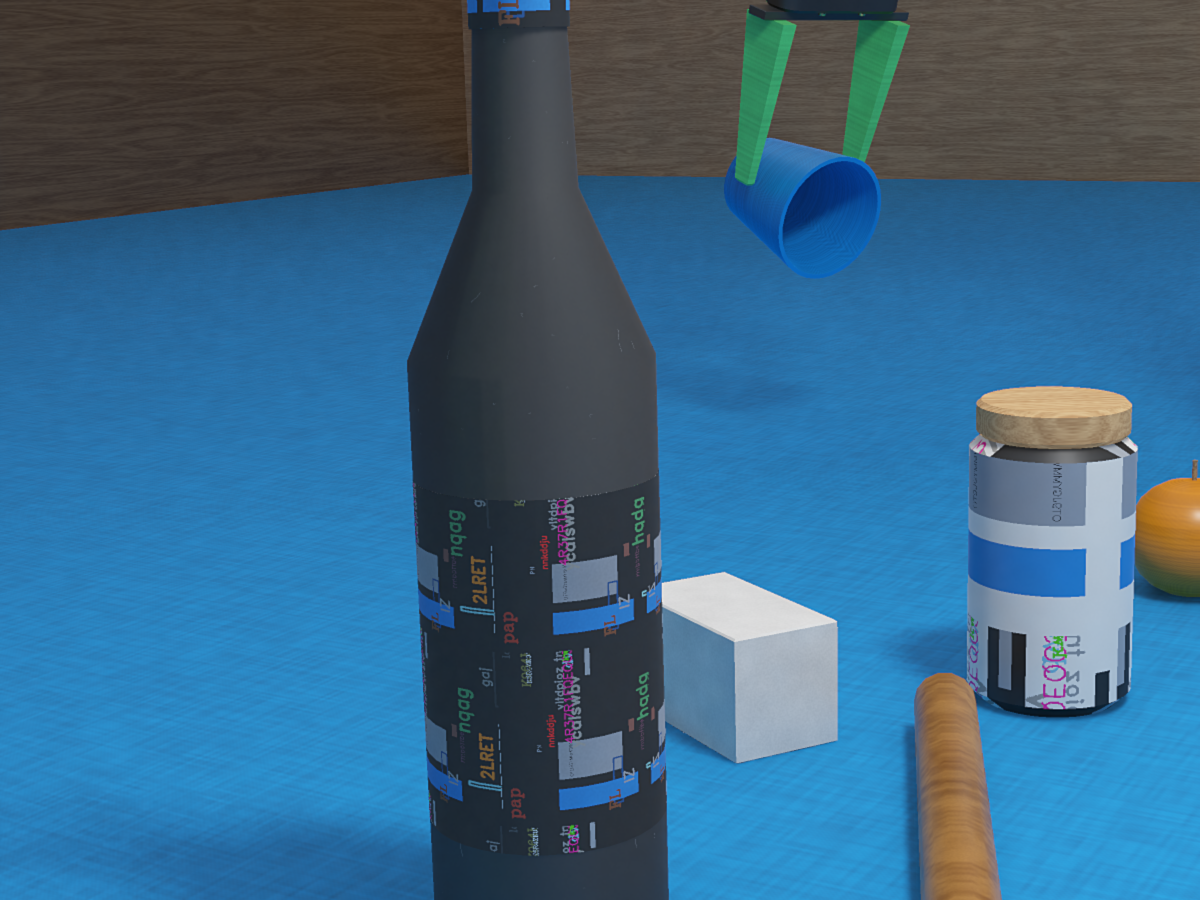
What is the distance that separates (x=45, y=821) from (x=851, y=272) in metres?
1.745

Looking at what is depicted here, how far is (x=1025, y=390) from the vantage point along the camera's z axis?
0.814 metres

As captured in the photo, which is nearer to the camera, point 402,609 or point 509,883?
point 509,883

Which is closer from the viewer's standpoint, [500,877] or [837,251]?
[500,877]

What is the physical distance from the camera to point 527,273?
0.551 meters

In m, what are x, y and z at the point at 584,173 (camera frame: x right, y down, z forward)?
(-0.035, -0.624, 4.299)

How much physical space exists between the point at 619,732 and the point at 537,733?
0.085 ft

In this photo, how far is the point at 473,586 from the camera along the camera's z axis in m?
0.562

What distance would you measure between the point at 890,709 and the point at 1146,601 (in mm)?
209

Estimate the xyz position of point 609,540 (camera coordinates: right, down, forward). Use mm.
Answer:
(3, 27, 562)

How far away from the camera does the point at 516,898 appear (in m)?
0.579

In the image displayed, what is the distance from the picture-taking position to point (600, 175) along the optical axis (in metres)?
4.278

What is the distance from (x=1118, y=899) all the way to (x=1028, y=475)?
19.9 centimetres

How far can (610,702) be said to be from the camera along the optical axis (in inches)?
22.49

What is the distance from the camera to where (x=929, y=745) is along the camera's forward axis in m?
0.701

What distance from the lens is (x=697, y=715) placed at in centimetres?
77.4

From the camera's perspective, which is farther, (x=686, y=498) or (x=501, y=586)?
(x=686, y=498)
